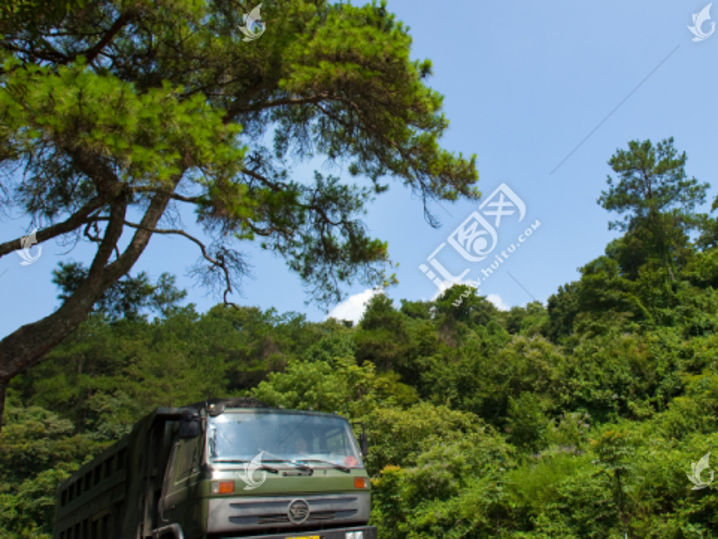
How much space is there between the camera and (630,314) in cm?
3980

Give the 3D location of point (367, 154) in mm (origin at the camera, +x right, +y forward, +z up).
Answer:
(231, 11306, 2104)

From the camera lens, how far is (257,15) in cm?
1006

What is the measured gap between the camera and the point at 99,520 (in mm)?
9553

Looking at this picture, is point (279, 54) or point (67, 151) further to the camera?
point (279, 54)

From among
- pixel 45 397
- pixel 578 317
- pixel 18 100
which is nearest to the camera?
pixel 18 100

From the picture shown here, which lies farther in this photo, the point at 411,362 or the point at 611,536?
the point at 411,362

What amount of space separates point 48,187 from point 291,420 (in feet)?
18.6

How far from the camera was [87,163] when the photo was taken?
8.14 metres

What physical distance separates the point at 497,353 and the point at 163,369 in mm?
24860

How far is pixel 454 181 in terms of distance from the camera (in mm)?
10537

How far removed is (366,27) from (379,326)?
126 ft

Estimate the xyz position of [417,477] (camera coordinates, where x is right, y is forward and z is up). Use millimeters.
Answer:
(1824, 18293, -6054)

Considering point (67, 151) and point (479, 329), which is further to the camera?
point (479, 329)

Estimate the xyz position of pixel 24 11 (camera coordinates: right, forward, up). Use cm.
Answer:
(-380, 801, 305)

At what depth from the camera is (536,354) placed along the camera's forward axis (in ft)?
113

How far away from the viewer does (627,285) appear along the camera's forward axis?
41.8 metres

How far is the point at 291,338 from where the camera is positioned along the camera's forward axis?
57942 mm

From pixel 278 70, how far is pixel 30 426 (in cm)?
4208

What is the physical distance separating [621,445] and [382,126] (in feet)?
26.4

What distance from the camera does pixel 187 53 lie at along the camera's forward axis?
1025 cm

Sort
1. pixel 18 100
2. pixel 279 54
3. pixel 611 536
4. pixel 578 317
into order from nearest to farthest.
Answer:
pixel 18 100 < pixel 279 54 < pixel 611 536 < pixel 578 317

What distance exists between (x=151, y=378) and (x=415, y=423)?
83.7 ft
